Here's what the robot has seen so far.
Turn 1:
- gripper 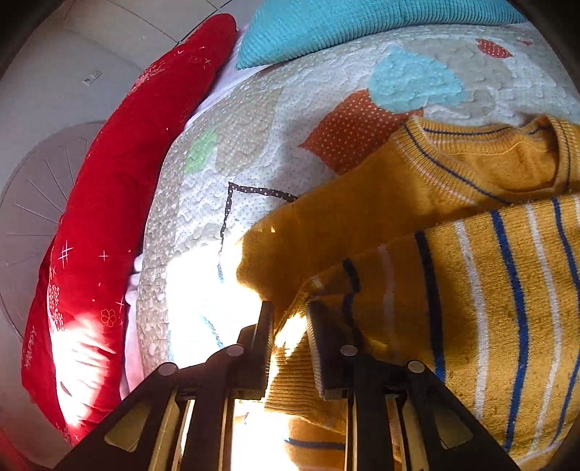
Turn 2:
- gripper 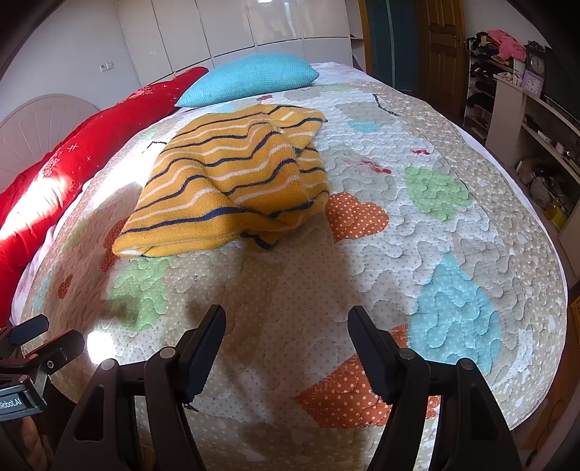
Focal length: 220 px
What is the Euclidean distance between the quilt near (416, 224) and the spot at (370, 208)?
45 mm
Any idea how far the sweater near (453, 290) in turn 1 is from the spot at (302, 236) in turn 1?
82 mm
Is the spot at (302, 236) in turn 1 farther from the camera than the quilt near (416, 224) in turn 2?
No
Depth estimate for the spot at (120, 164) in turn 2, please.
442 mm
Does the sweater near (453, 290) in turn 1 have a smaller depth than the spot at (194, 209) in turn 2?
Yes
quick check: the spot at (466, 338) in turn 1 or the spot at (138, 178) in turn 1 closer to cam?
The spot at (466, 338) in turn 1
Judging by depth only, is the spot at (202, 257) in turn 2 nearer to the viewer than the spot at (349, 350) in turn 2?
No
